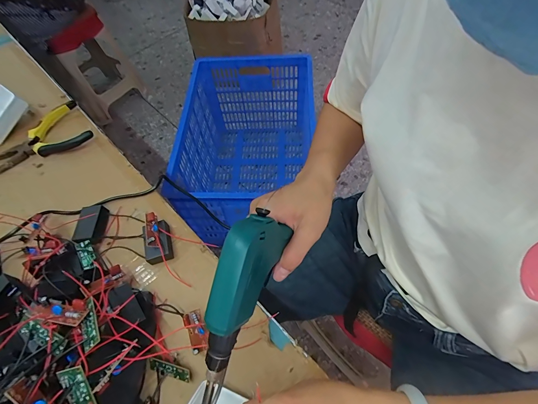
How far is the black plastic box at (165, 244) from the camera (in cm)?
35.5
